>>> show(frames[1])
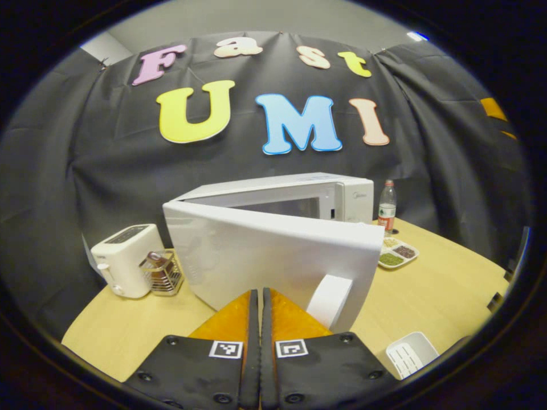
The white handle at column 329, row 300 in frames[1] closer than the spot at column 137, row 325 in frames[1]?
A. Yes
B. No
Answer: A
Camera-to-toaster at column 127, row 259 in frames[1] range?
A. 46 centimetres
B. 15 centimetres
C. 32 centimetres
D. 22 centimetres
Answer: C
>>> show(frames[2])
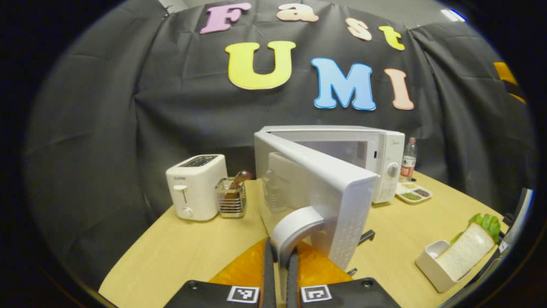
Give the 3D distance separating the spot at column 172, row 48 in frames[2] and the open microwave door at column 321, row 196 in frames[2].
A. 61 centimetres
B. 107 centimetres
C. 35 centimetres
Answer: B
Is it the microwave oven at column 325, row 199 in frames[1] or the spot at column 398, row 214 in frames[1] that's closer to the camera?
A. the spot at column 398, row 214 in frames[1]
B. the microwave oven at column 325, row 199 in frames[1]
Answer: B
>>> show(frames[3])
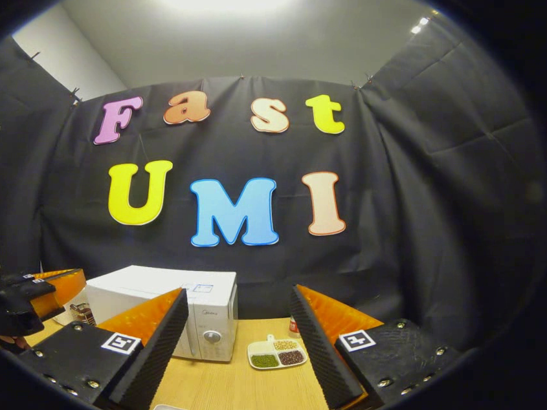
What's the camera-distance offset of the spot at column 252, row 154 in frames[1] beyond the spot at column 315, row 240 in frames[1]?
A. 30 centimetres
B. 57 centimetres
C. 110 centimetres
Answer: B
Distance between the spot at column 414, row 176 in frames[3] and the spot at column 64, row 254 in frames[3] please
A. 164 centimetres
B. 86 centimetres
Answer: A
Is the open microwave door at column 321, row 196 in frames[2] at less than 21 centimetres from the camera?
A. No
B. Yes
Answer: B
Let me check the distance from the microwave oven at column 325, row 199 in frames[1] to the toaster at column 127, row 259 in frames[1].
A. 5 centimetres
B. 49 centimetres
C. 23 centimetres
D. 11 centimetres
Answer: B
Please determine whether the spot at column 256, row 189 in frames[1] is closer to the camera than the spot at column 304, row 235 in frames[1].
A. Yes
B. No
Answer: B
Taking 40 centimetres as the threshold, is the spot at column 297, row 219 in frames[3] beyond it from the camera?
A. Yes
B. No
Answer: A
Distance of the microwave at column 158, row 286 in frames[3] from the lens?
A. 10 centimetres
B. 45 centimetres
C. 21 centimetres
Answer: B
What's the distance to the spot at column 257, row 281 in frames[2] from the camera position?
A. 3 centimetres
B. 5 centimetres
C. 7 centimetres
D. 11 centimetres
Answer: C
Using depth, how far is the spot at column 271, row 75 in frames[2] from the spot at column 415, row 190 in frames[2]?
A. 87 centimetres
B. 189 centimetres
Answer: A
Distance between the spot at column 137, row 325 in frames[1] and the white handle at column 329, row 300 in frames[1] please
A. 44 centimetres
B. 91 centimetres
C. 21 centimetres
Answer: A
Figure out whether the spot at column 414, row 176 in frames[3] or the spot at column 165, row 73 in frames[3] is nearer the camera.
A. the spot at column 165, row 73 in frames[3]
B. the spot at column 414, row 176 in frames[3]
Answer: B
